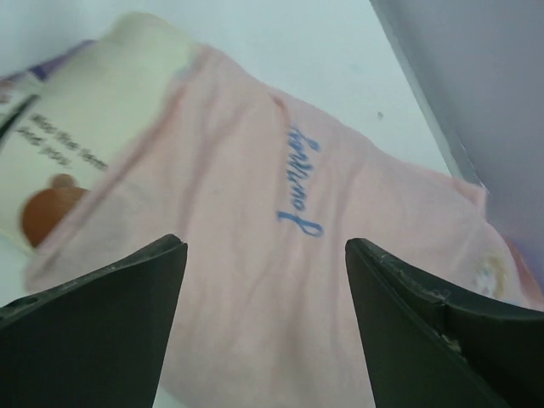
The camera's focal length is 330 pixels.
Prompt: When you look at this picture and think about how far things are from the camera, which would you say is nearer, the spot at 410,257 or the spot at 375,75?
[a] the spot at 410,257 [b] the spot at 375,75
Response: [a] the spot at 410,257

Prompt: Estimate depth: the spot at 288,98.
[a] 14.5 cm [b] 25.4 cm [c] 77.9 cm [d] 44.5 cm
Response: [d] 44.5 cm

Prompt: What's the z-distance of the spot at 453,331 from the camera?
[a] 1.5 cm [b] 13.9 cm [c] 6.6 cm [d] 3.1 cm
Response: [c] 6.6 cm

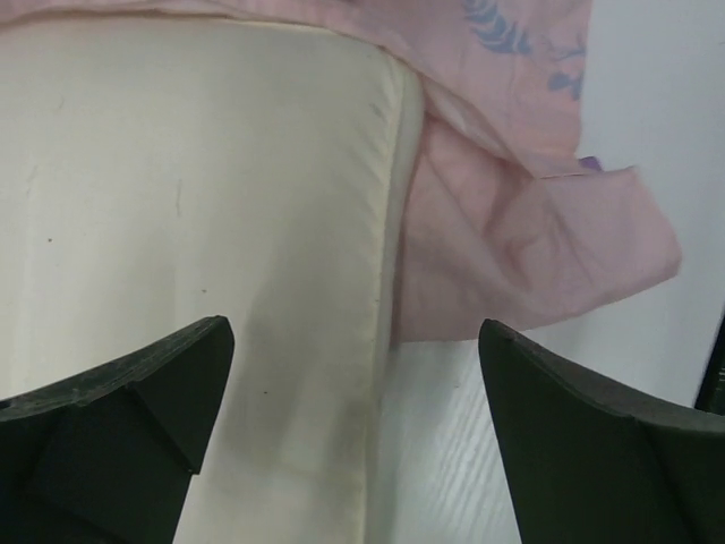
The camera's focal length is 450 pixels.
Prompt: When you look at this picture and think about how far things are from the camera, which would you say is nearer, the spot at 187,376 or the spot at 395,496?
[a] the spot at 395,496 [b] the spot at 187,376
Response: [b] the spot at 187,376

Prompt: Estimate depth: the spot at 500,289.
[a] 38.9 cm [b] 23.3 cm
Response: [b] 23.3 cm

Prompt: What's the z-distance of the spot at 570,363 from the camera?
[a] 5.2 cm [b] 3.7 cm [c] 10.2 cm [d] 7.3 cm
Response: [c] 10.2 cm

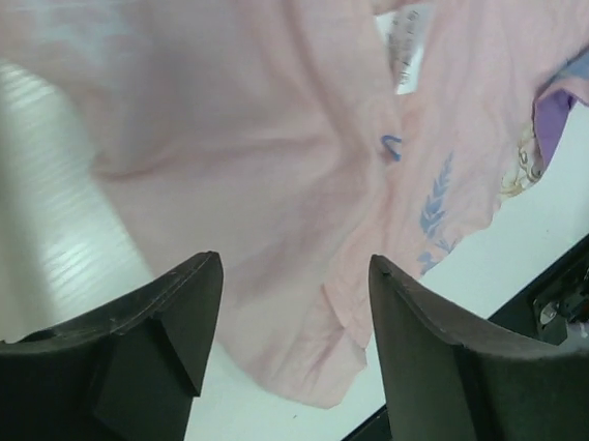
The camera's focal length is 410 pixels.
Prompt: Estimate depth: the spot at 342,47.
[a] 37.0 cm [b] 12.6 cm [c] 21.6 cm
Response: [c] 21.6 cm

Prompt: What's the z-distance of the spot at 556,80 from the camera?
[a] 14.7 cm [b] 30.0 cm
Response: [b] 30.0 cm

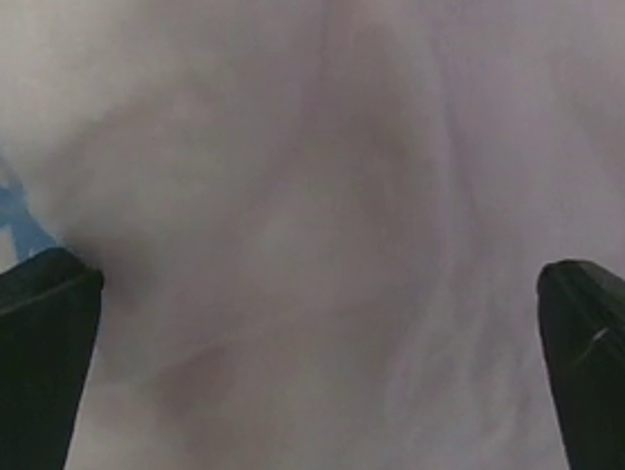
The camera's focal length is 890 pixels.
Prompt: Estimate depth: the spot at 504,169.
[a] 7.7 cm [b] 5.3 cm [c] 16.5 cm [d] 11.3 cm
Response: [c] 16.5 cm

Prompt: What's the z-distance of the spot at 381,93 from the camera?
[a] 7.9 cm [b] 15.2 cm
Response: [b] 15.2 cm

